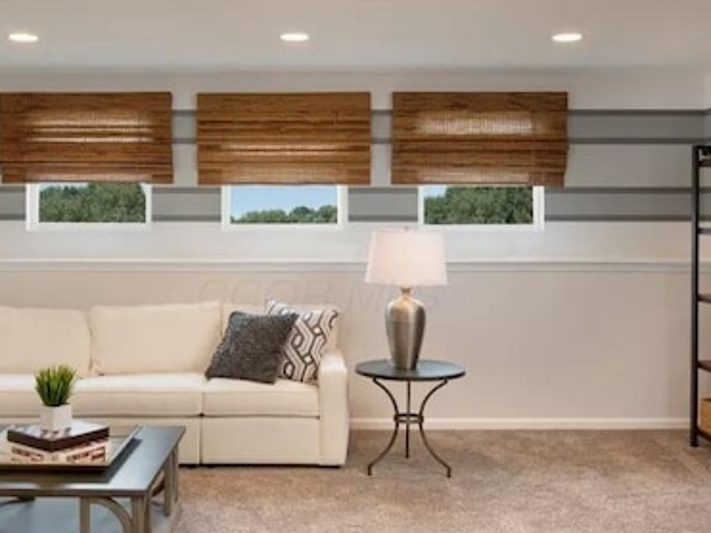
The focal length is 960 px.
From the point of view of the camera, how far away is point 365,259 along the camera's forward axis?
19.5ft

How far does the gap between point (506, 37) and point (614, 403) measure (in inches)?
97.3

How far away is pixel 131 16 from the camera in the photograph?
4.29 metres

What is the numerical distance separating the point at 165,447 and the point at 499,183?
2963 millimetres

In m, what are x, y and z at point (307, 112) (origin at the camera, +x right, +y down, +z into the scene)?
(-0.30, -0.95, 5.88)

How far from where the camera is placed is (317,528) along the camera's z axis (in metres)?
3.98

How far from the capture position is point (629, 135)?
604cm

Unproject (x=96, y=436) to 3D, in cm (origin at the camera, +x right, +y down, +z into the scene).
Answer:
(-98, 64, 356)

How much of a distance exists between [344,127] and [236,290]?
1.20 metres

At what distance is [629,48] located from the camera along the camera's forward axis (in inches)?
203

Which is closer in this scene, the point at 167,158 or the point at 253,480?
the point at 253,480

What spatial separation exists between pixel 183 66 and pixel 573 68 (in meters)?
2.33

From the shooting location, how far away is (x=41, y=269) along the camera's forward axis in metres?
5.88

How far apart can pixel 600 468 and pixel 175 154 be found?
3123 mm

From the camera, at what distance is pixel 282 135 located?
588 cm

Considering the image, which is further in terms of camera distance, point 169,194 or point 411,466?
point 169,194

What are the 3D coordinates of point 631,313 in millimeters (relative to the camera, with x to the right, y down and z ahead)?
(1708, 293, 5992)

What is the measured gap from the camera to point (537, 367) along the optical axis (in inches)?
235

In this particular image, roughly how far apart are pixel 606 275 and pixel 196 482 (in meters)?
2.86

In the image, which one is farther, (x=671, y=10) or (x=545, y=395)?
(x=545, y=395)

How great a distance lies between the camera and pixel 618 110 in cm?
603

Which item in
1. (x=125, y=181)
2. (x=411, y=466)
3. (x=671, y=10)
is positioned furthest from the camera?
(x=125, y=181)

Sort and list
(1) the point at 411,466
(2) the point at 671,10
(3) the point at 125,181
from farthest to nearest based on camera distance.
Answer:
(3) the point at 125,181 → (1) the point at 411,466 → (2) the point at 671,10
